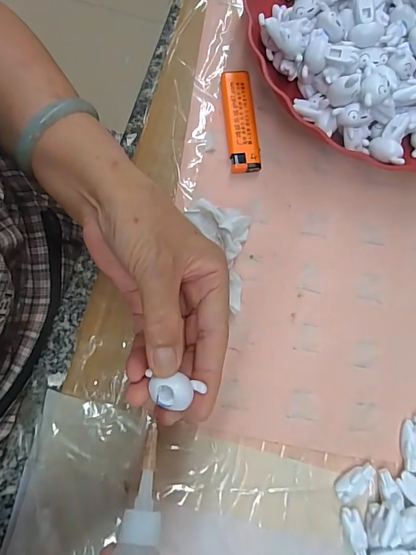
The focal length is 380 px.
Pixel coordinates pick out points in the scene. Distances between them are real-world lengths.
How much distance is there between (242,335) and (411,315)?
12.6cm

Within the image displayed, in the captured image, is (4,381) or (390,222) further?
(4,381)

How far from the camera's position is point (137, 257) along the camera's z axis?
8.12 inches

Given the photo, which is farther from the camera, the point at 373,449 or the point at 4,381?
the point at 4,381

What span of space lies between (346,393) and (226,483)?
0.331 feet

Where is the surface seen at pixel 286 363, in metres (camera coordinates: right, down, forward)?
(0.054, 0.055, 0.291)

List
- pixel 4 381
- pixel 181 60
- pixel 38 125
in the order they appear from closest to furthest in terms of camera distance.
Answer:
pixel 38 125 < pixel 181 60 < pixel 4 381

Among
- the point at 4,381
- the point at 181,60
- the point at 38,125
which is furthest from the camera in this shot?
the point at 4,381

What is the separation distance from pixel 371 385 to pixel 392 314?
53 mm

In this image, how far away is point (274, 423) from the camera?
0.29 metres

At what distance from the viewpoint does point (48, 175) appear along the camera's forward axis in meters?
0.24

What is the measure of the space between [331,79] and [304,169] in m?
0.07

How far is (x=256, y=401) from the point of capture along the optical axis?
29.1 centimetres

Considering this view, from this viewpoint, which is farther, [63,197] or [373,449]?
[373,449]

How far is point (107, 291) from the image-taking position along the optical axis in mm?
279

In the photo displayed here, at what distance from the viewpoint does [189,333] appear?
9.81 inches

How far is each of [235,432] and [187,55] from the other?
0.941ft

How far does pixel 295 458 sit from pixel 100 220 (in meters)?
0.21

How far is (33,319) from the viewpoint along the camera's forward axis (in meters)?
0.33

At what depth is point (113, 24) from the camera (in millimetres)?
1098

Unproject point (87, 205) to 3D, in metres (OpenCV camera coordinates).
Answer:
(-0.075, -0.047, 0.230)

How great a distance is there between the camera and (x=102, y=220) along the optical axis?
0.22 meters

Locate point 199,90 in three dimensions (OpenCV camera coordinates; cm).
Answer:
(-0.7, -15.4, 28.8)
